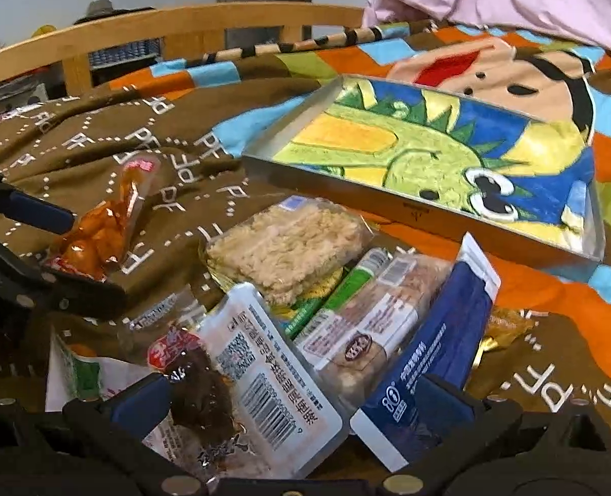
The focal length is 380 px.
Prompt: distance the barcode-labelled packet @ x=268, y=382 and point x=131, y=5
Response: 243.3 cm

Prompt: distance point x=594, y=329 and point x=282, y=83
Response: 44.9 cm

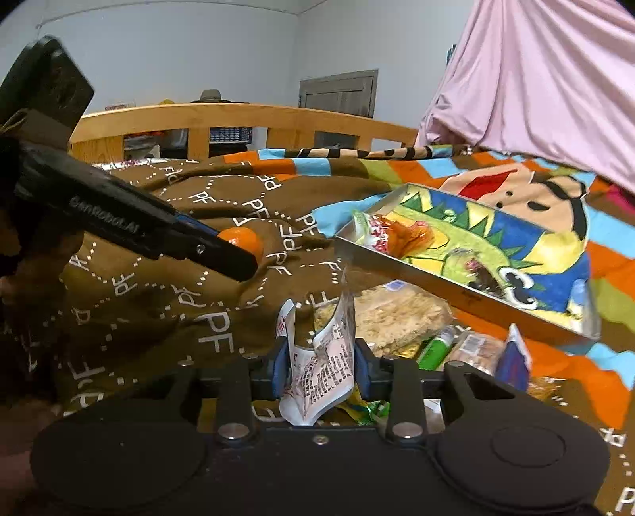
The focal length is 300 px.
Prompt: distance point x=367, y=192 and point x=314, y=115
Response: 31.4 cm

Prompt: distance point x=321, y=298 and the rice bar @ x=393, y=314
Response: 6.2 cm

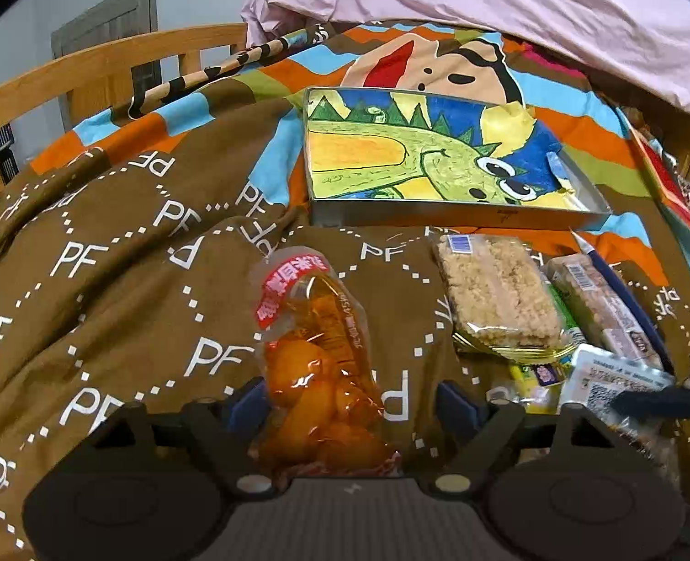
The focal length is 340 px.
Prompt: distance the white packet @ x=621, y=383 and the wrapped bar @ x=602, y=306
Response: 6.7 cm

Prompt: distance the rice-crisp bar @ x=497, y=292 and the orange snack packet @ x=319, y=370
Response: 12.9 cm

